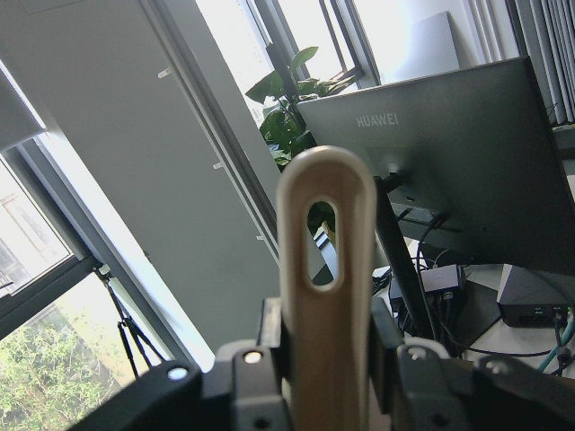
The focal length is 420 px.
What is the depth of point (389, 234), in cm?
71.4
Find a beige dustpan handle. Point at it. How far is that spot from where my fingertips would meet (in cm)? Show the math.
Where the fingertips would meet: pixel (324, 316), depth ~ 15.9 cm
Beige dustpan handle: pixel (326, 318), depth ~ 13.7 cm
Forward = object depth - fingertip depth = 13.7 - 15.9 = -2.2 cm
Right of the fingertips ~ -0.1 cm
Down from the fingertips ~ -0.5 cm
Straight-line distance = sqrt(forward**2 + right**2 + down**2) = sqrt((-2.2)**2 + (-0.1)**2 + (-0.5)**2) = 2.3 cm
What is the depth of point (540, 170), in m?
0.498
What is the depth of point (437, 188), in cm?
66.4
